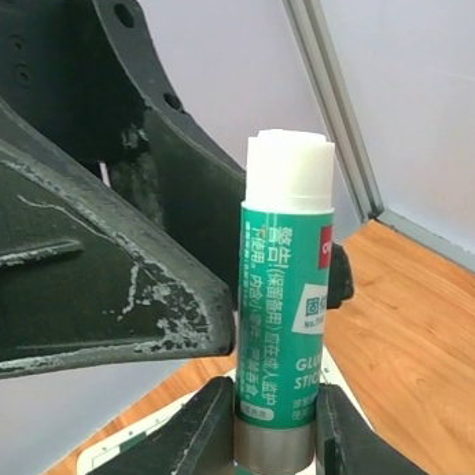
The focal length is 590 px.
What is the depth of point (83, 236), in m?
0.114
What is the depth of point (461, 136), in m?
0.615
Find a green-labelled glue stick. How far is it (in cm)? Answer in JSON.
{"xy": [286, 214], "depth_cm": 11.4}
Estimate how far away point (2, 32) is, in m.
0.156
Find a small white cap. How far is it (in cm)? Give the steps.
Position in the image: (290, 155)
Endpoints: (247, 170), (332, 172)
Span in the image = sqrt((332 - 247)^2 + (172 - 170)^2) = 85 px
Actual span: about 1.7 cm
Distance = focal length * actual span / span in the image = 590 * 1.7 / 85 = 11.8 cm
